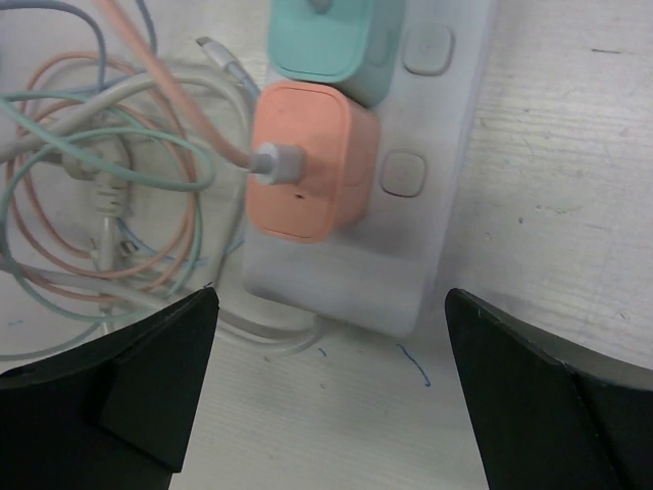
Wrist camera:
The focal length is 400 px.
Please report the distance between the lens and the orange plug seen at 306,163. I need it in cm. Reply in plain English.

From where the picture was taken, the orange plug seen at 306,163 is about 11.1 cm away.

How far does the camera sit from the spot at pixel 39,190, in cm? Reply in plain English.

Along the camera's viewing axis, the spot at pixel 39,190 is 23.6 cm out.

20 cm: is the spot at pixel 559,433 farther than that from the camera?

no

is the spot at pixel 187,303 nearer to camera compared to the spot at pixel 256,402

yes

What distance separates the spot at pixel 408,70 from the camera, in cm? Reply in plain English.

The z-distance from the camera to the spot at pixel 408,70 is 14.1 cm.

Next, the distance between the orange plug seen at 306,163 and the spot at pixel 408,70. I need it in cm. Reply in plain English.

The orange plug seen at 306,163 and the spot at pixel 408,70 sit about 6.1 cm from each other.

